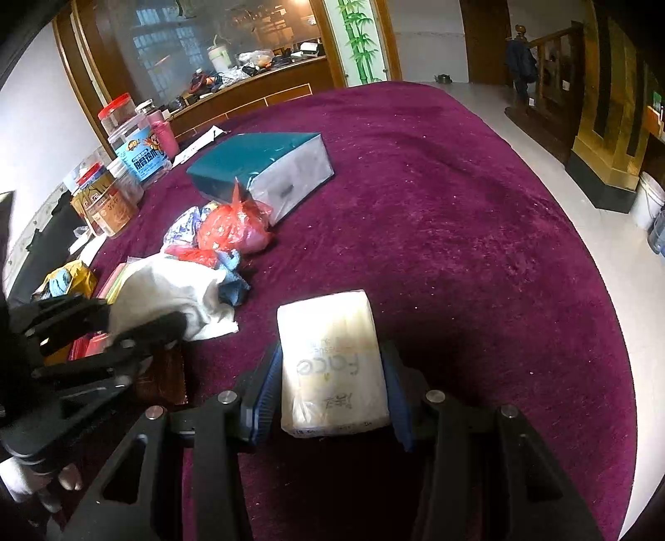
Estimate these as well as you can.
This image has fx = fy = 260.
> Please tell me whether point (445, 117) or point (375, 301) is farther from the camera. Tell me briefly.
Farther: point (445, 117)
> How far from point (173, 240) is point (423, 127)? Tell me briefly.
Roughly 31.9 cm.
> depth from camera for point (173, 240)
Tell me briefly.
About 20.9 cm.
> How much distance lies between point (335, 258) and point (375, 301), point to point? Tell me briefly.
Around 4.5 cm.
